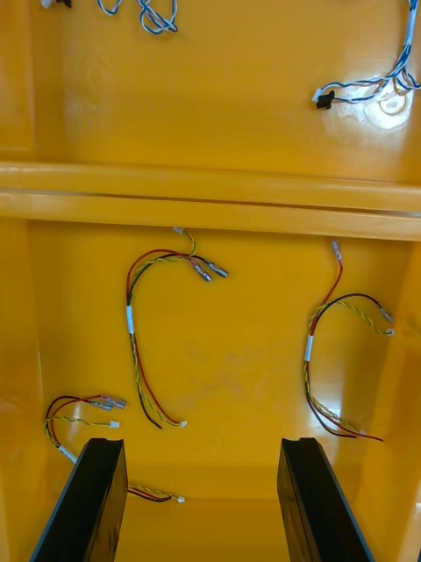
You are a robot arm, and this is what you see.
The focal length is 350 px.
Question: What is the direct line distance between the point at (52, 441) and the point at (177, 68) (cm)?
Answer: 32.2 centimeters

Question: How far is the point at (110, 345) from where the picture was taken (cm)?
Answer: 29.0 centimeters

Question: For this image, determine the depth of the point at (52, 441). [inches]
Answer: 12.1 inches

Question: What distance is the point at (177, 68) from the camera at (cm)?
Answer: 23.6 centimeters

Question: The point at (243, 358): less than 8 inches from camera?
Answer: no

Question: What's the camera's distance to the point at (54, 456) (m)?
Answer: 0.315 meters

